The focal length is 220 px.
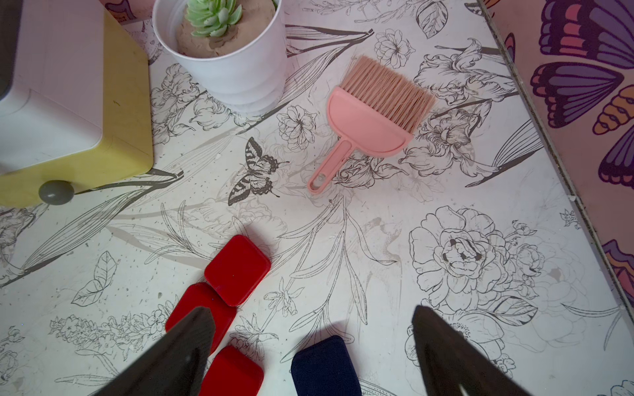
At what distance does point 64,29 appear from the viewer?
0.219m

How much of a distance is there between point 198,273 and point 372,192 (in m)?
0.233

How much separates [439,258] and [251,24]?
1.027ft

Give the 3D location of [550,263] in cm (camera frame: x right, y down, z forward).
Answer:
(26.4, 7.1, 24.6)

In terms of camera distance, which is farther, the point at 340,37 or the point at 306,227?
the point at 340,37

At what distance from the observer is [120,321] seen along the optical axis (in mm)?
263

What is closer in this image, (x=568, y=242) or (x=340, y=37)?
(x=568, y=242)

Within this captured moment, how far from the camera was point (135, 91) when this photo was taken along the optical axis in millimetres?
305

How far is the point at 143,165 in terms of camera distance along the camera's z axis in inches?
11.54

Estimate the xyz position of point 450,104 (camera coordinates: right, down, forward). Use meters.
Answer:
(0.185, -0.112, 0.297)

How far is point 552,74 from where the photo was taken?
30.0 centimetres

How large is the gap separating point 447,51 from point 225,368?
45.9cm

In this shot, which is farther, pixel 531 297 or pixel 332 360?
pixel 531 297

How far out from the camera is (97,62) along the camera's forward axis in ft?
0.825

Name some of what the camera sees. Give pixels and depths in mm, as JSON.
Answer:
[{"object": "red boxes", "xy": [237, 269], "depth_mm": 245}, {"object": "navy box", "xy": [324, 367], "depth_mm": 216}, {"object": "pink hand brush", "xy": [370, 119], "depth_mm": 291}]

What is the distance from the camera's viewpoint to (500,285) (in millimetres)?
244

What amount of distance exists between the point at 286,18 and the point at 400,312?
0.420 meters

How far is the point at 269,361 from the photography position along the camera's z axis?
0.243 metres
